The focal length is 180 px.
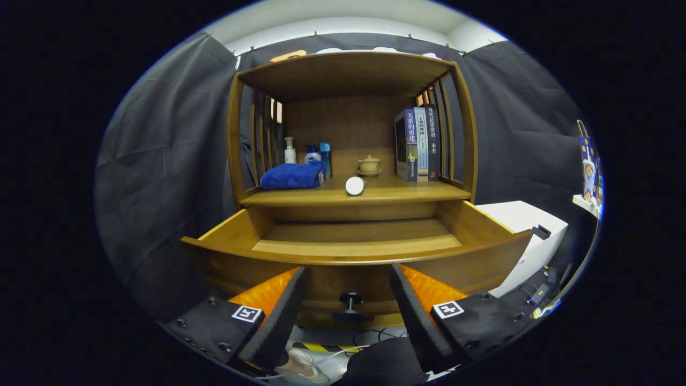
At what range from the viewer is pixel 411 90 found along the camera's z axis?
1.737ft

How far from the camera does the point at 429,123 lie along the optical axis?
0.453 metres

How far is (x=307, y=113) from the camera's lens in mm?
656

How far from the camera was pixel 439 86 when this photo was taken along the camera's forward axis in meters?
0.370

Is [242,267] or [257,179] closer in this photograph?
[242,267]

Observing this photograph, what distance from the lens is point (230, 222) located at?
1.036 ft

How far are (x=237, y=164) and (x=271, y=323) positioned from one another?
41.7 centimetres

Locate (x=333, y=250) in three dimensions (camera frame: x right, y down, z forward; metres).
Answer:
(-0.032, 0.131, 0.385)

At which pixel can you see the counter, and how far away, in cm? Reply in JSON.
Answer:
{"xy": [407, 192], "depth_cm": 39.0}

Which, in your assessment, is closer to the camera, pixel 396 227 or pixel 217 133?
pixel 396 227

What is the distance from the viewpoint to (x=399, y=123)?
0.544m

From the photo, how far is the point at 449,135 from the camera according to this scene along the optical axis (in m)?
0.404

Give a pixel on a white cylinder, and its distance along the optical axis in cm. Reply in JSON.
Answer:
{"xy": [355, 186], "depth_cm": 37.6}

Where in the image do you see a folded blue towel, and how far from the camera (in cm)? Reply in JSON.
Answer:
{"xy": [292, 176], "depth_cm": 47.5}

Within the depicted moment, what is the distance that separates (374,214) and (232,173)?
16.38 inches

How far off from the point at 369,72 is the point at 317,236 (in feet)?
1.919

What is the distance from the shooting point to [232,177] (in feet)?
1.175

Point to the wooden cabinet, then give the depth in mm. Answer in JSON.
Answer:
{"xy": [348, 75], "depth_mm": 420}

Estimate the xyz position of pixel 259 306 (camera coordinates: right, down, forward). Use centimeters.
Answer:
(-5.3, 7.3, 7.6)

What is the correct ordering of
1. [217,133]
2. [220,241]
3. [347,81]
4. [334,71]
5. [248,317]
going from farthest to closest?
[217,133]
[347,81]
[334,71]
[220,241]
[248,317]

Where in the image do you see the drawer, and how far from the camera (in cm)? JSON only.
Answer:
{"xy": [353, 251], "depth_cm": 37.7}

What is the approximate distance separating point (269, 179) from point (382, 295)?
457mm

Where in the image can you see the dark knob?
(350,302)
